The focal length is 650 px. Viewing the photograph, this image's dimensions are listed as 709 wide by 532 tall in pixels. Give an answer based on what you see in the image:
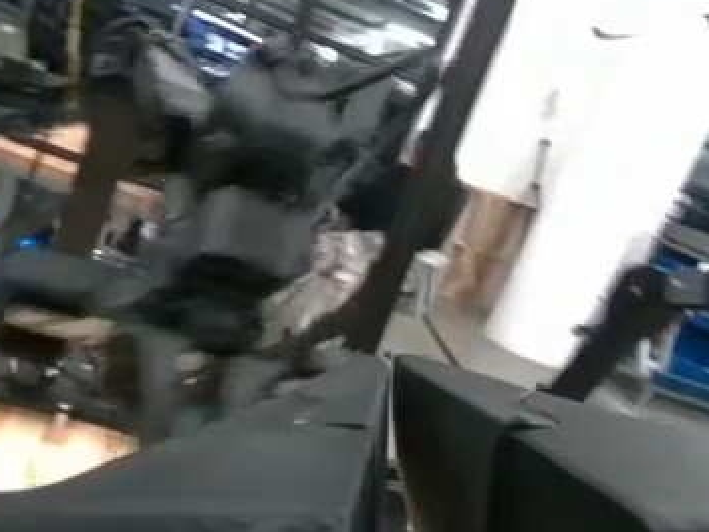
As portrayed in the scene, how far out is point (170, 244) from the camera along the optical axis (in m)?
0.320

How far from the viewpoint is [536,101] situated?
4691 mm

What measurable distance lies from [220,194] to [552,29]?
4.766 m

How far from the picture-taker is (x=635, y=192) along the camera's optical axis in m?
4.585

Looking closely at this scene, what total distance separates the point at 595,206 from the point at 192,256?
4.702m

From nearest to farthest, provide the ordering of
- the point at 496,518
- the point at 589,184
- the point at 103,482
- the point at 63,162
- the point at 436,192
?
the point at 103,482, the point at 496,518, the point at 436,192, the point at 63,162, the point at 589,184

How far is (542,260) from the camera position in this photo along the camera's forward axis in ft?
15.721

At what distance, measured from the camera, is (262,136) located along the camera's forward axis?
0.321 m

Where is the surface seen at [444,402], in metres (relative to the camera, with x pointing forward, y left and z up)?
(0.084, -0.011, -0.017)

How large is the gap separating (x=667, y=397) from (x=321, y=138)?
19.345 feet

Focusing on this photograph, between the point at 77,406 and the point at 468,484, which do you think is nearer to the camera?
the point at 468,484

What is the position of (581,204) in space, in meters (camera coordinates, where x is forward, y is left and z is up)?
(4.656, -1.592, 0.432)

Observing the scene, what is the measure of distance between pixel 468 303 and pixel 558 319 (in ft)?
2.370

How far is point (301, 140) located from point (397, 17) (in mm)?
4591

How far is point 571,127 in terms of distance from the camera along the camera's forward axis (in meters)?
4.695

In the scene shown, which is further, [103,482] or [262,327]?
[262,327]

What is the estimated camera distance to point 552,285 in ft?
15.733

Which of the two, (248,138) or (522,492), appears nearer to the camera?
(522,492)

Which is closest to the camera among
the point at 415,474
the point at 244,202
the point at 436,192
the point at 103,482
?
the point at 103,482

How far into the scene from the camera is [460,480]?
7.9 cm

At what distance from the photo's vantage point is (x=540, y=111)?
184.93 inches

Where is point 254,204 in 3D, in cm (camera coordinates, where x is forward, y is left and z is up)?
(31.2, 4.8, 2.9)

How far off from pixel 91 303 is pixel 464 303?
504.6 centimetres
